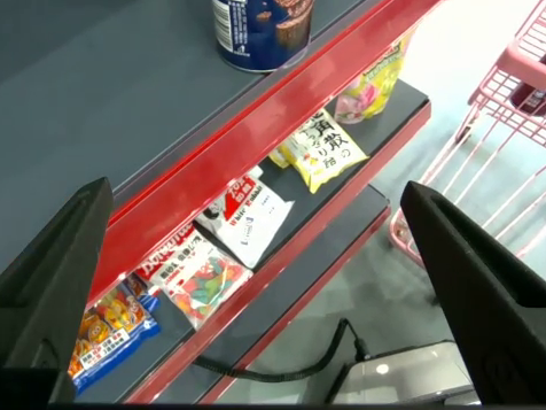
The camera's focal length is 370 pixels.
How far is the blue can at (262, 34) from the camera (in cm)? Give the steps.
Real size ≈ 6.0 cm
Endpoints: (216, 34), (309, 34)
Apparent size = 309 - 216 = 93 px
Depth = focal length * real size / apparent size = 370 * 6.0 / 93 = 23.9 cm
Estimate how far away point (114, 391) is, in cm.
55.2
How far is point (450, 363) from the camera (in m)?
0.87
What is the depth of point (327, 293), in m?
1.09
